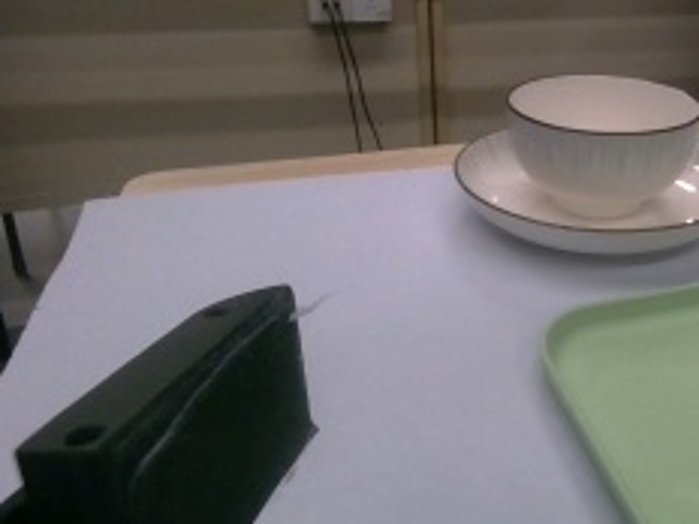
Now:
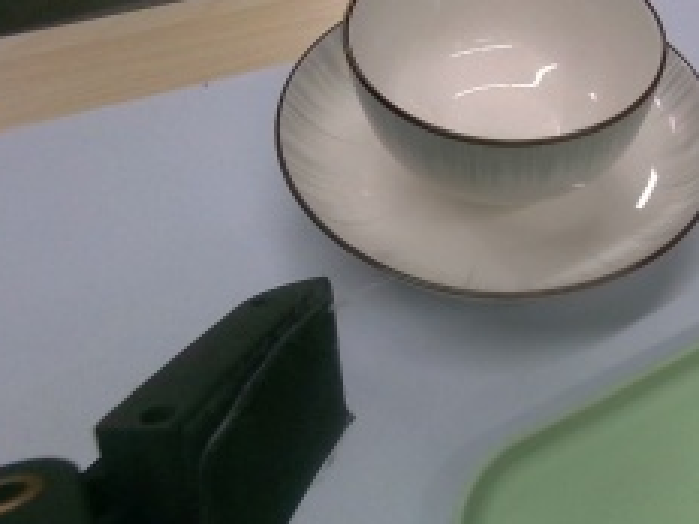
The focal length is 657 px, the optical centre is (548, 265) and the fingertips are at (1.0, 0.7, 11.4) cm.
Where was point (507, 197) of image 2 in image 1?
[596, 190]
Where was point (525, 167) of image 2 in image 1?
[608, 156]
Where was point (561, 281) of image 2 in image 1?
[631, 227]
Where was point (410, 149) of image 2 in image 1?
[541, 151]
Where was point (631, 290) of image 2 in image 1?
[684, 269]
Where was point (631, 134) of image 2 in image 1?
[679, 163]
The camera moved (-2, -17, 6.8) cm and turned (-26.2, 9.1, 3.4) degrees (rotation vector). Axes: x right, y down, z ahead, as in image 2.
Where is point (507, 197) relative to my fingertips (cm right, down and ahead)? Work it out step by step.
Match in image 1: (596, 190)
Lens distortion: small
Without the rotation = (596, 190) rotated by (26.2, -9.1, -3.4) degrees = (473, -158)
Disparity in y = -158 - 197 = -355 px
Pixels from centre = -158 - 265 = -423 px
Depth = (focal length * move down - pixels from centre * move ahead) / disparity = (657 * (-17) - (-423) * 6.8) / (-355) = (-11169 - (-2876.4)) / (-355) = -8292.6 / (-355) = 23.4 cm
Right of the camera = (x - centre x) * depth / focal length = (507 - 548) * 23.4 / 657 = -1.5 cm
Down from the camera = (y - centre y) * depth / focal length = (197 - 265) * 23.4 / 657 = -2.4 cm
Offset = (right, down, depth) - fingertips = (-1.5, -2.4, 23.4) - (1.0, 0.7, 11.4) = (-2.5, -3.1, 12.0) cm
Between the fingers? no
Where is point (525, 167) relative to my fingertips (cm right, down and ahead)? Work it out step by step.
Match in image 1: (608, 156)
Lens distortion: small
Without the rotation = (608, 156) rotated by (26.2, -9.1, -3.4) degrees = (485, -207)
Disparity in y = -207 - 167 = -374 px
Pixels from centre = -207 - 265 = -472 px
Depth = (focal length * move down - pixels from centre * move ahead) / disparity = (657 * (-17) - (-472) * 6.8) / (-374) = (-11169 - (-3209.6)) / (-374) = -7959.4 / (-374) = 21.3 cm
Right of the camera = (x - centre x) * depth / focal length = (525 - 548) * 21.3 / 657 = -0.7 cm
Down from the camera = (y - centre y) * depth / focal length = (167 - 265) * 21.3 / 657 = -3.2 cm
Offset = (right, down, depth) - fingertips = (-0.7, -3.2, 21.3) - (1.0, 0.7, 11.4) = (-1.7, -3.9, 9.9) cm
Between the fingers? no
